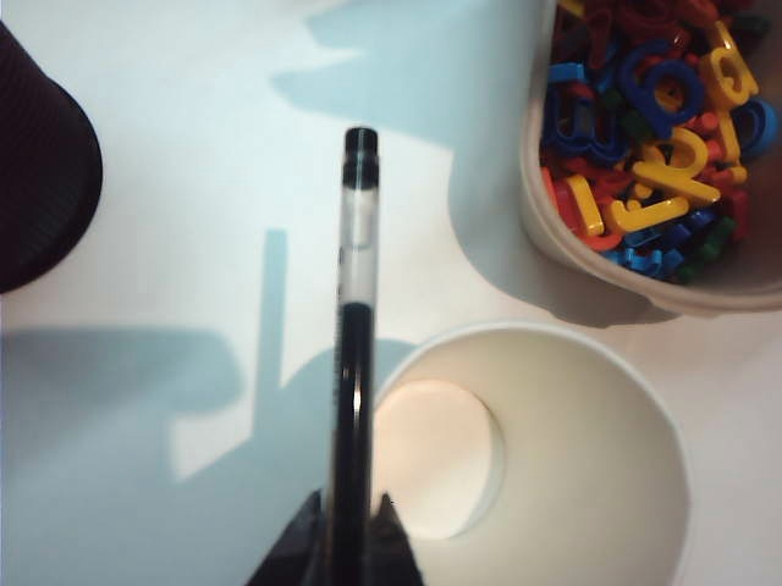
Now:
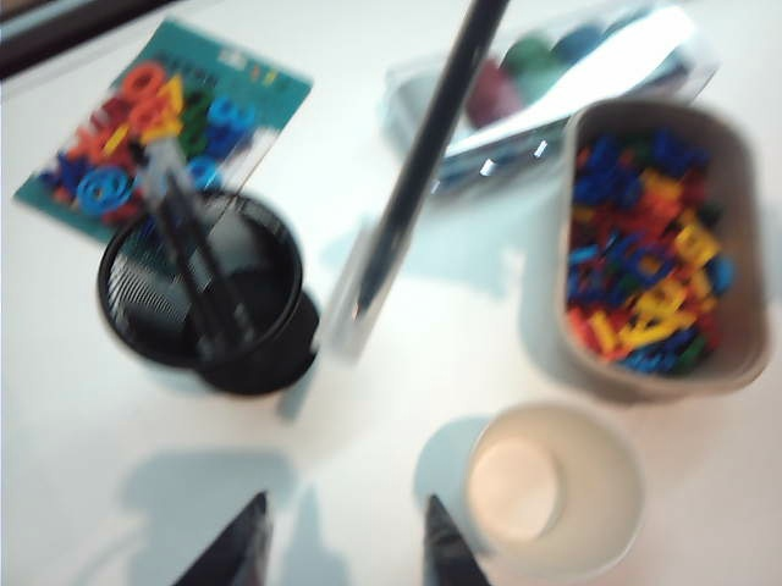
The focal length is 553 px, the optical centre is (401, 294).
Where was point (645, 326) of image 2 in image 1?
[643, 203]
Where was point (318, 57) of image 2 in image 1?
out of view
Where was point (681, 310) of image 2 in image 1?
[698, 180]
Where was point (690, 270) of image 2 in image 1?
[718, 115]
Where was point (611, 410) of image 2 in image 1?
[577, 334]
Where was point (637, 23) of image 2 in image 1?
out of view
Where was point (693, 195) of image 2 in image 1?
[729, 1]
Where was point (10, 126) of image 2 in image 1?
out of view
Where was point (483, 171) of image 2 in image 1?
out of view
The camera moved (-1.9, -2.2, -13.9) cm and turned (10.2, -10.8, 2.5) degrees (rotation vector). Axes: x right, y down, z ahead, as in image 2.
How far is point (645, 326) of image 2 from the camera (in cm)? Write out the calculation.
In image 1: (643, 203)
Lens distortion: small
Without the rotation = (643, 203) rotated by (-10.2, 10.8, -2.5) degrees = (772, 284)
Disparity in x = 772 - 645 = 127 px
Pixels from centre = 772 - 401 = 371 px
Depth = (focal length * move right - pixels from centre * move ahead) / disparity = (553 * (-1.9) - 371 * (-13.9)) / 127 = (-1050.7 - (-5156.9)) / 127 = 4106.2 / 127 = 32.3 cm
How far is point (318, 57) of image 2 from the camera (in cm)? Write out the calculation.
In image 1: out of view, so can't triangulate
Depth ≈ 41.6 cm
